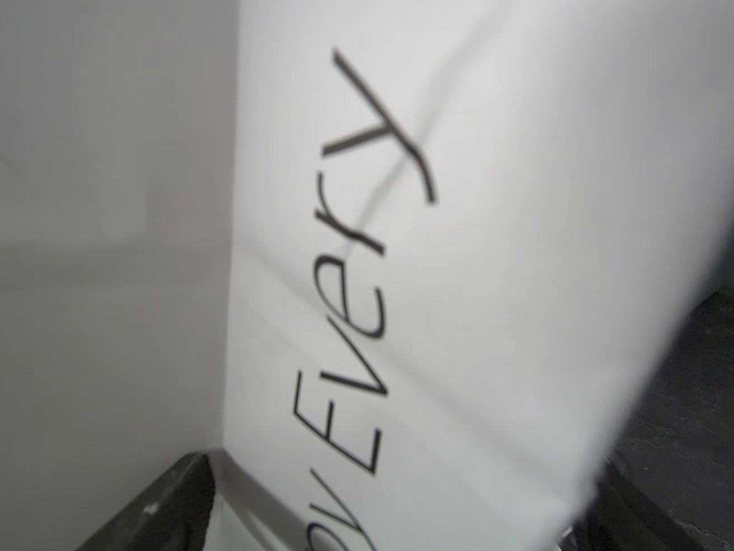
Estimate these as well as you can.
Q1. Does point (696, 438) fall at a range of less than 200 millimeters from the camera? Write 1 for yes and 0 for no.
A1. 0

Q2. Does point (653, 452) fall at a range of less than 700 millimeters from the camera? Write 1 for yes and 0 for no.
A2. 1

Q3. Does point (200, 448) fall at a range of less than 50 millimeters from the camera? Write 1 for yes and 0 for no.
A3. 0

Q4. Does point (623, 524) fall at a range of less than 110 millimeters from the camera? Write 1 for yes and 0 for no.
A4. 1

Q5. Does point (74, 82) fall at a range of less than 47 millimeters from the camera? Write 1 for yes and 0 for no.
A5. 0

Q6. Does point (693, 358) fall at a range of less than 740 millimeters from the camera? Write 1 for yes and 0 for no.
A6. 1

